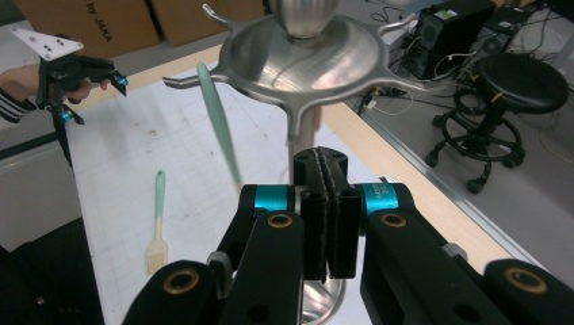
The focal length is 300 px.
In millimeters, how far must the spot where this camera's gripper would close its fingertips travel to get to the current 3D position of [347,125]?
572

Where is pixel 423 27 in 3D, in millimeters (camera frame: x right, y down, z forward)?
(732, -721, 1573)

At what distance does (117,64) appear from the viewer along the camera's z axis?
6.204 ft

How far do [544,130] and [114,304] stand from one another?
1.899 m

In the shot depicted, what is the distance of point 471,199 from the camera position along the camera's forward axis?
124.4 cm

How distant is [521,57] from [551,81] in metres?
0.157

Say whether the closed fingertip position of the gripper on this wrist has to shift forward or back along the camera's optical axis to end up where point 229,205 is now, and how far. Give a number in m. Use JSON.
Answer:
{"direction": "forward", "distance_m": 0.424}

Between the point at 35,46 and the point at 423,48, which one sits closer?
the point at 35,46

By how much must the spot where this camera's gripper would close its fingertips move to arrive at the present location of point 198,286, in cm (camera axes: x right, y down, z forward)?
(-2.5, 1.6, -5.9)

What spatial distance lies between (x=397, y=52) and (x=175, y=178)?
5.474 ft

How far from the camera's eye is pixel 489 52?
59.36 inches

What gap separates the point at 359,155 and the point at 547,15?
2.366m

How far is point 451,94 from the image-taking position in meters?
1.652

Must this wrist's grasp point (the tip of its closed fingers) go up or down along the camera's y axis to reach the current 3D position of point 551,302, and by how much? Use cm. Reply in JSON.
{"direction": "down", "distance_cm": 1.7}

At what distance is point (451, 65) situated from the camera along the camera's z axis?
165.5 cm

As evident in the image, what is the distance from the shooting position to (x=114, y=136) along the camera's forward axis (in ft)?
2.138

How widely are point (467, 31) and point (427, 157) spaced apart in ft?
2.512

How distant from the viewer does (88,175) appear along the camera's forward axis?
23.11 inches

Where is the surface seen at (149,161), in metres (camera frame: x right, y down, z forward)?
(-0.282, 0.000, 0.603)

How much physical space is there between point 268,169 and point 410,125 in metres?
1.171

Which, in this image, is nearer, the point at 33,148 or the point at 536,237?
the point at 536,237

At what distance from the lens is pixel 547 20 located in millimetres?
1981

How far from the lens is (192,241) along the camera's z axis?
0.497 m

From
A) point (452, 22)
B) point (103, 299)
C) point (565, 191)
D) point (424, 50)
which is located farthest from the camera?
point (424, 50)

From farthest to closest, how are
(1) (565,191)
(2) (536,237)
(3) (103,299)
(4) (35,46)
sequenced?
(1) (565,191), (2) (536,237), (4) (35,46), (3) (103,299)

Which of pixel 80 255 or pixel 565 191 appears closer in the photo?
pixel 80 255

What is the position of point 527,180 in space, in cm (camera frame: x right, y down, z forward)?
(106.3, 8.5, 129.1)
